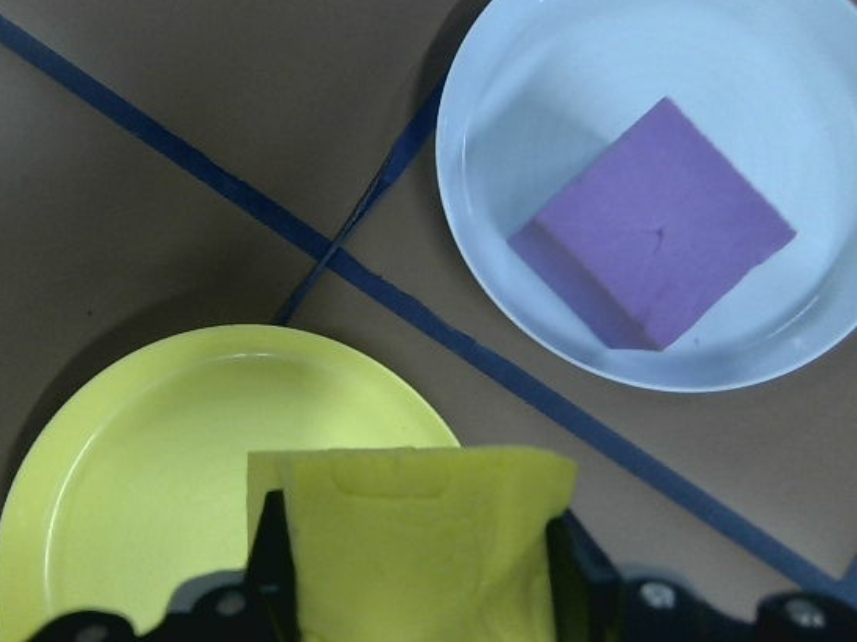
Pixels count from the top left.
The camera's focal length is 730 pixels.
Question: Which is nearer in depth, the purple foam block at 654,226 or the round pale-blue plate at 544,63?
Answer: the purple foam block

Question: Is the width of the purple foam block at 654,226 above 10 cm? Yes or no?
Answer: no

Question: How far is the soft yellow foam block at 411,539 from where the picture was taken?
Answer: 14 cm

